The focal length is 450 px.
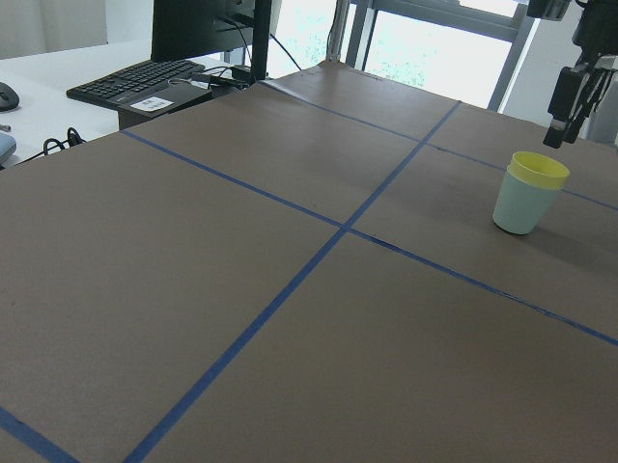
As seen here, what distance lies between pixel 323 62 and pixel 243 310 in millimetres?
988

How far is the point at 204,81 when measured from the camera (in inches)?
44.62

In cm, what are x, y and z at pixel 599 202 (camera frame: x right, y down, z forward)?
(52.1, -5.6, 80.3)

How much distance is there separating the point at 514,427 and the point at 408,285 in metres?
0.180

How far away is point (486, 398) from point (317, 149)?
19.58 inches

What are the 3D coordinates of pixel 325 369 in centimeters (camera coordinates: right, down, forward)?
(1.5, 12.1, 39.6)

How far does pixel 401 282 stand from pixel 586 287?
0.843 ft

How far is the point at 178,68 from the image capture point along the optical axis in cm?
122.7

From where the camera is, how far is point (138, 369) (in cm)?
36.3

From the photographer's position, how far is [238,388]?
0.365 meters

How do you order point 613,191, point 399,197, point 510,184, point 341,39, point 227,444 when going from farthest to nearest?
point 341,39, point 613,191, point 399,197, point 510,184, point 227,444

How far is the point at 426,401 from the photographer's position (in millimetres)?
387

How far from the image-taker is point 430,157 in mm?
836

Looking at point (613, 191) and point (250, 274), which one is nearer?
point (250, 274)

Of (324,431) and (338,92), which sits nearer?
(324,431)

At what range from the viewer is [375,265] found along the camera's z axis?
1.749 feet

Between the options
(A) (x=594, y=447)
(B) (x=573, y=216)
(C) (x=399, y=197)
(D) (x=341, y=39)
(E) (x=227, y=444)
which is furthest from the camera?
(D) (x=341, y=39)

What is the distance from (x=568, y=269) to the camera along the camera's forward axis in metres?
0.602

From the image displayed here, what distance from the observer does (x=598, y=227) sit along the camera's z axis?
72.1 cm

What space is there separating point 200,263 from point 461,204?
424 mm

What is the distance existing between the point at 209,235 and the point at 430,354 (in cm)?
27.6

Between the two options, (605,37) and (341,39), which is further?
(341,39)

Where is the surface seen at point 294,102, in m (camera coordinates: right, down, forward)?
(-0.032, -0.277, 0.948)
